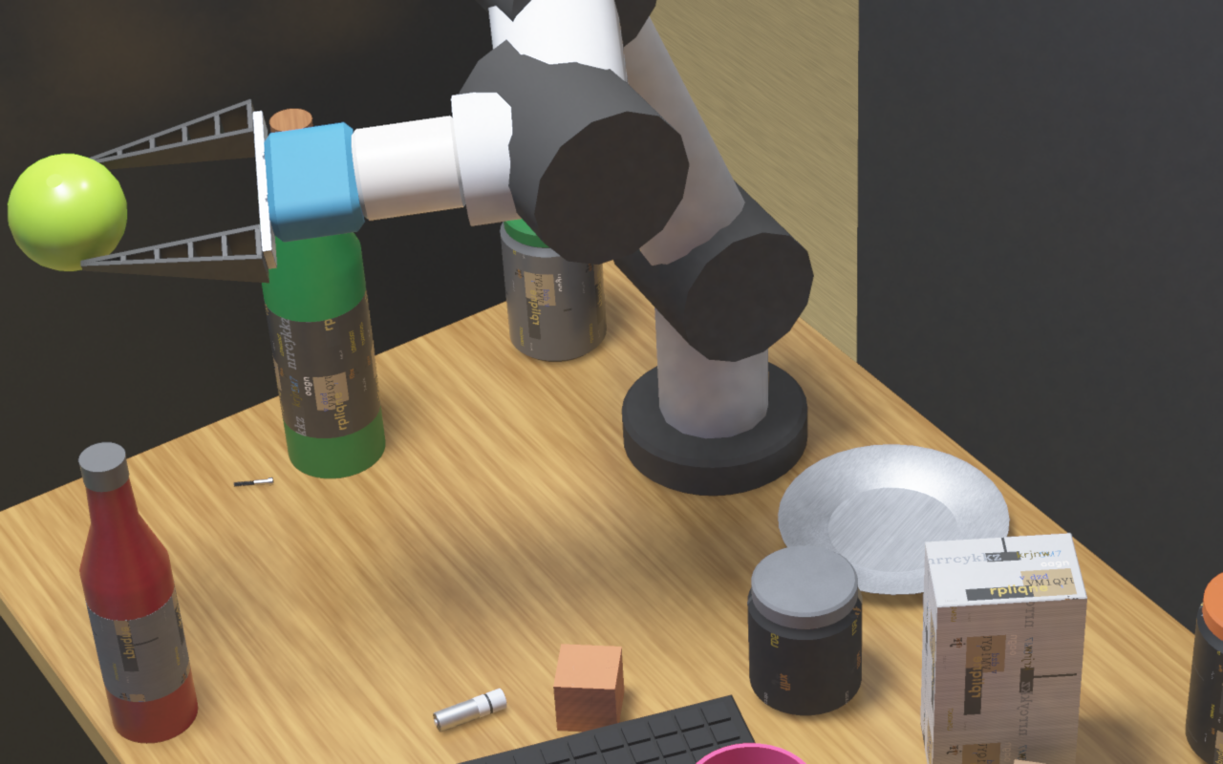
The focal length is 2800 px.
The battery at (469,710) sits 1.92 m from the camera.
Of the jar at (550,298) and the bottle at (133,607), the more remote from the camera is the jar.
The z-distance from the camera to the surface at (86,196) is 1.75 m.
By my estimate, the block at (588,687) is 1.89 m from the camera.
In camera coordinates, the surface at (928,565) has a depth of 1.80 m.
The distance from the camera to the surface at (714,167) comes out to 1.97 m.
Looking through the camera, the surface at (307,509) is about 2.12 m away.
The vector from the jar at (550,298) to the battery at (469,710) has a length of 0.41 m.
